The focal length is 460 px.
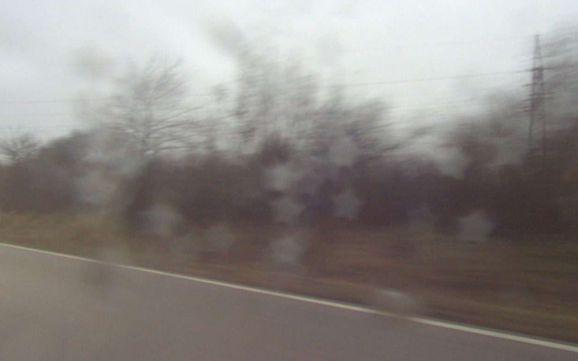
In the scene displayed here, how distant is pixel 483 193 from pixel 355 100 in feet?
24.7

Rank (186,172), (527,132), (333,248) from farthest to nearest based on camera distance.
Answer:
(186,172), (333,248), (527,132)

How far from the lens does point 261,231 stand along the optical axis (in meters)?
13.5

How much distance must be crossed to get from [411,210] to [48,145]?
3081cm

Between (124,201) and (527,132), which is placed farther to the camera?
(124,201)

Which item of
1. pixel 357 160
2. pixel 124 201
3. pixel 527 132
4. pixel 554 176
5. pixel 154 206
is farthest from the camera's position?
pixel 124 201

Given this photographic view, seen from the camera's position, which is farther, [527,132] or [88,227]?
[88,227]

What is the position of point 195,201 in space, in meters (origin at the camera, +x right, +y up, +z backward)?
(-3.20, -0.72, -16.30)

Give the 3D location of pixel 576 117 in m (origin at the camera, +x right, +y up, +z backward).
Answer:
(5.69, 1.22, -8.92)

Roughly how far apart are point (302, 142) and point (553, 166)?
6786 mm

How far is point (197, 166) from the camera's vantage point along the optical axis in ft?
55.5

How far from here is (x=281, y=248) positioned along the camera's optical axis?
11909 mm

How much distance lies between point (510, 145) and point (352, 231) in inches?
160

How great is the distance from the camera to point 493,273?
796cm

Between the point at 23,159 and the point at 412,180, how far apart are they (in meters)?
30.2

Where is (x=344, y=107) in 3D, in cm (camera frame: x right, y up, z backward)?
(199, 252, -1646)

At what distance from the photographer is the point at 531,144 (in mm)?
9278

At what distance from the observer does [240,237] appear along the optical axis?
44.7ft

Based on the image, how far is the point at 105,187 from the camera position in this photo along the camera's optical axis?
22222 mm

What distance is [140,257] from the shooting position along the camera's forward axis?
1294 cm

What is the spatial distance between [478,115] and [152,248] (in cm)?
1094

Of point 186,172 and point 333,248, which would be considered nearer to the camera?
point 333,248

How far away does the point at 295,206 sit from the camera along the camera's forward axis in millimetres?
13512
